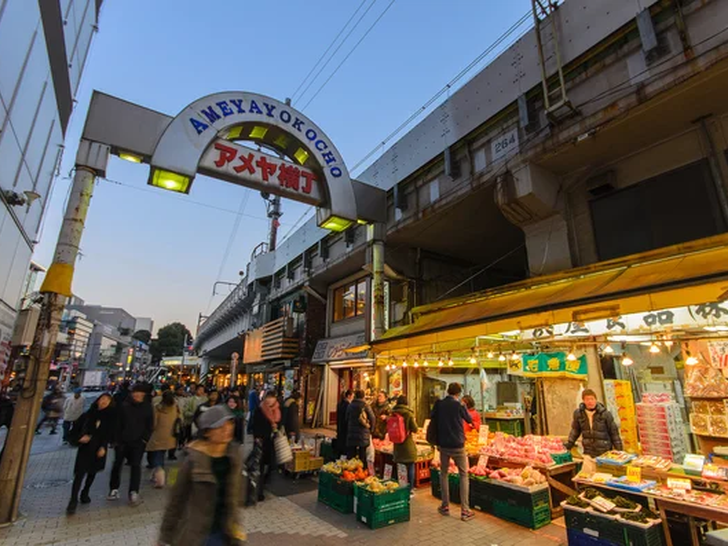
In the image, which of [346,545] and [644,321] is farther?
[644,321]

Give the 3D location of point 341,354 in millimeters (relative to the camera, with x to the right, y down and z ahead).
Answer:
(-949, 3648, 17328)

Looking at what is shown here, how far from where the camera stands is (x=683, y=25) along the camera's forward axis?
6.65 meters

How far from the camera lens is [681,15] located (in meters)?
6.71

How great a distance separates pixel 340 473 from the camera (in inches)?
298

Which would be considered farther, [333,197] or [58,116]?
[58,116]

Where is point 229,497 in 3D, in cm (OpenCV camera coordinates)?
(-112, 187, 327)

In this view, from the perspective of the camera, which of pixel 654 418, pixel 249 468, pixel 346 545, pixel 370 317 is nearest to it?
pixel 346 545

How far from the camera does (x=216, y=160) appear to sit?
30.5 feet

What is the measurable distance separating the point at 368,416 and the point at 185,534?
257 inches

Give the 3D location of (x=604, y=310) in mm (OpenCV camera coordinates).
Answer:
(3675, 567, 5689)

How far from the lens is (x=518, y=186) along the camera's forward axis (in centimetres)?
879

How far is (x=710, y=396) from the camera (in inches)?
288

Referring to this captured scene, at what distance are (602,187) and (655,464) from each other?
5609 millimetres

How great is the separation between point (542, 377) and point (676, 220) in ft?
17.5

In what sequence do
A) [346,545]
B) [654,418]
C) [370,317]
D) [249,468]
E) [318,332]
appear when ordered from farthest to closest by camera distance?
[318,332] → [370,317] → [654,418] → [249,468] → [346,545]

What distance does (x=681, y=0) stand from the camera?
6.80m

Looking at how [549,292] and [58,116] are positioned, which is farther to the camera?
[58,116]

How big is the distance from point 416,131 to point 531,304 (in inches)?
328

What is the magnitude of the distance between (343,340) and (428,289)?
508 cm

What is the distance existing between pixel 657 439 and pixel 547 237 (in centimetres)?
547

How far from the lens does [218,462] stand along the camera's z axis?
10.9 ft

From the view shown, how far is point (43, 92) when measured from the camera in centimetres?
1155
